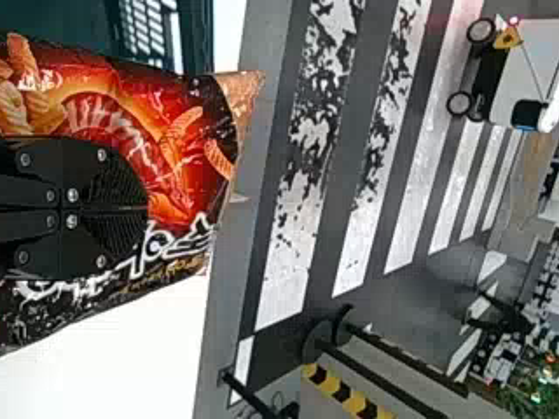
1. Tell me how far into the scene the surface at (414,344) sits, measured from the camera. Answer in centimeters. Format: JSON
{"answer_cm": 446.9}
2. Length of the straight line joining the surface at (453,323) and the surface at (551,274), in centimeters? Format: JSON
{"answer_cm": 773.2}
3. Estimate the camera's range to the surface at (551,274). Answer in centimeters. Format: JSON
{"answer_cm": 1124.5}
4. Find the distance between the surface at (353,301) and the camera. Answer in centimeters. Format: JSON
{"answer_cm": 286.0}
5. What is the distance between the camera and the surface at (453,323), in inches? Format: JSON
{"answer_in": 222.9}
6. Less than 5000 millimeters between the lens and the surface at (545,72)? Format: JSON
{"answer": true}
